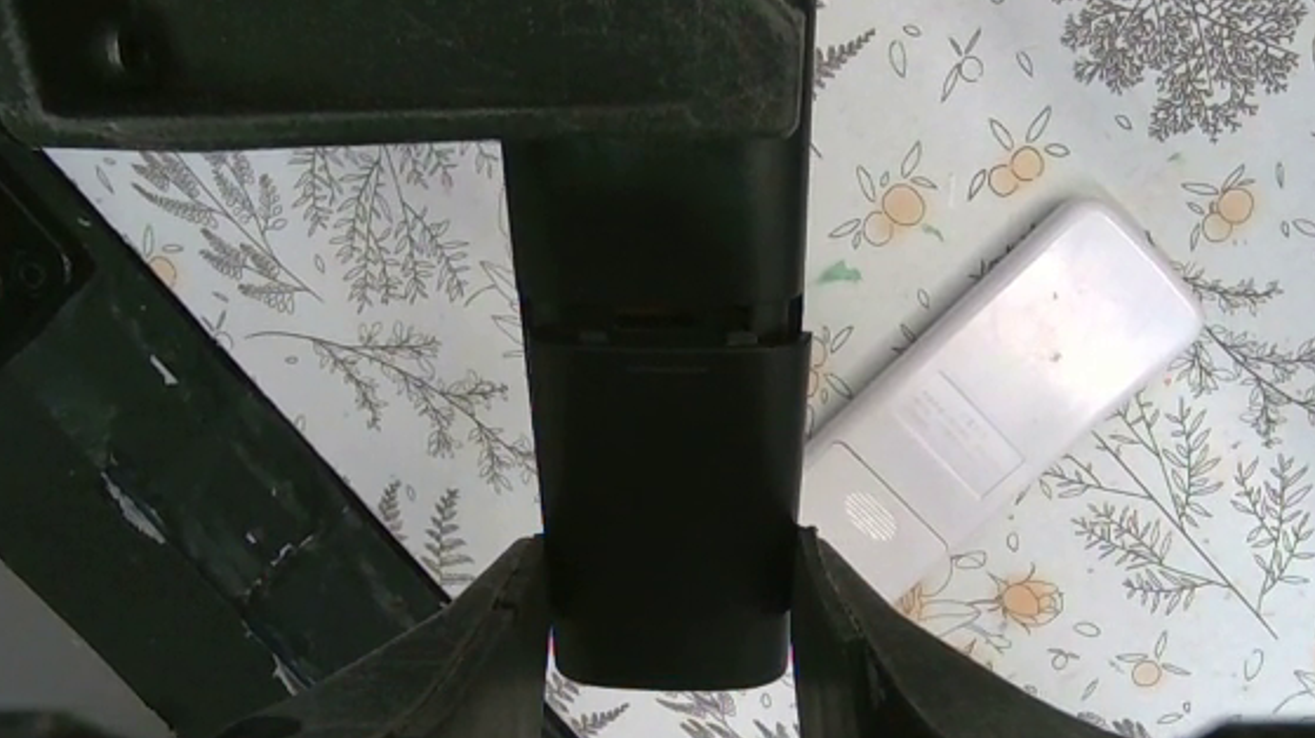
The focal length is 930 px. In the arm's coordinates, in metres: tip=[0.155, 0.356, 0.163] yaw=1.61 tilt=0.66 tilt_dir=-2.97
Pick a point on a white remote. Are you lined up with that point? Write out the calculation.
White remote: at (1010, 396)
Spot straight below the gripper: (674, 559)
Gap right in the picture ≈ 0.082 m
Gap up in the picture ≈ 0.006 m
Picture right, in the arm's axes = (cos(yaw), sin(yaw)) = (cos(1.61), sin(1.61)) = (-0.039, 0.999)
Picture up, in the arm's axes = (-sin(yaw), cos(yaw)) = (-0.999, -0.039)
Move = gap right × picture right + gap up × picture up = 0.082 × (-0.039, 0.999) + 0.006 × (-0.999, -0.039) = (-0.009, 0.082) m
Goal = tip + move = (0.155, 0.356) + (-0.009, 0.082) = (0.146, 0.438) m
Length of the move = √((-0.009)² + 0.082²) = 0.082 m
Lined up (within 0.02 m)? 0.082 ≥ 0.02, so no
